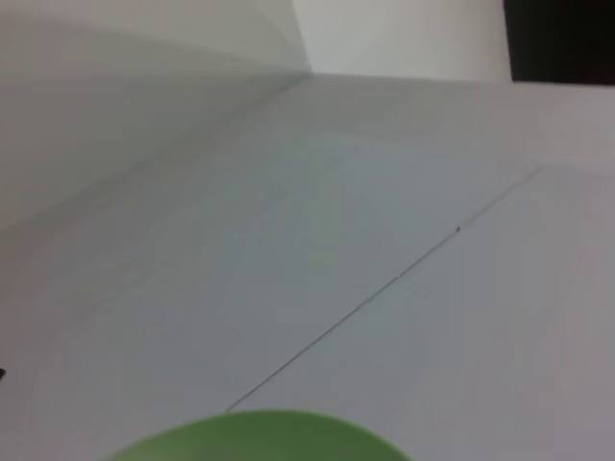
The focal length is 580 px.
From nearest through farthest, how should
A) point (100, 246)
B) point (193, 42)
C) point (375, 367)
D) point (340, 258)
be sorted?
point (375, 367) < point (340, 258) < point (100, 246) < point (193, 42)

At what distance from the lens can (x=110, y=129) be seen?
1.202 metres

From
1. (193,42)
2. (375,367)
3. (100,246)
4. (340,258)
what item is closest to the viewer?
(375,367)

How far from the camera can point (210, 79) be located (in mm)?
1300

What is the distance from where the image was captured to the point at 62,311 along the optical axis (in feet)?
2.705

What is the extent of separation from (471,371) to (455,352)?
0.028 m

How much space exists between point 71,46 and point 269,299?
702mm

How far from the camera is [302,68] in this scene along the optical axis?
1.432 metres

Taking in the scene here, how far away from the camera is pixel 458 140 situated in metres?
0.948

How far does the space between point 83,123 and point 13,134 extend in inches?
4.99

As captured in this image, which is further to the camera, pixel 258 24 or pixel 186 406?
pixel 258 24

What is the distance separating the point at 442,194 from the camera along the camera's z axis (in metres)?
0.817

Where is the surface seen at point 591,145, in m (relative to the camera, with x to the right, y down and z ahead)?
(0.389, -0.122, 0.825)

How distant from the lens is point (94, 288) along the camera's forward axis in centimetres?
85.9

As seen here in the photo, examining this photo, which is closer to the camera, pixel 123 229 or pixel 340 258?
pixel 340 258

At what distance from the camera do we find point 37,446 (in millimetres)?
616

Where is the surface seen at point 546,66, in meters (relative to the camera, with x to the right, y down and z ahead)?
(0.633, -0.451, 1.602)

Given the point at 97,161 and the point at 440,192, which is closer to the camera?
the point at 440,192

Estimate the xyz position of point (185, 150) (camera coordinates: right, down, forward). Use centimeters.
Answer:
(-27.8, -17.7, 126.3)

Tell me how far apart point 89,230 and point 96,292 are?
23.0 cm

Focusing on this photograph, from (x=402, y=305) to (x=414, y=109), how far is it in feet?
1.869

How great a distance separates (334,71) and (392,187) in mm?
625

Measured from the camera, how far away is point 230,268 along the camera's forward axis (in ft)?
2.650
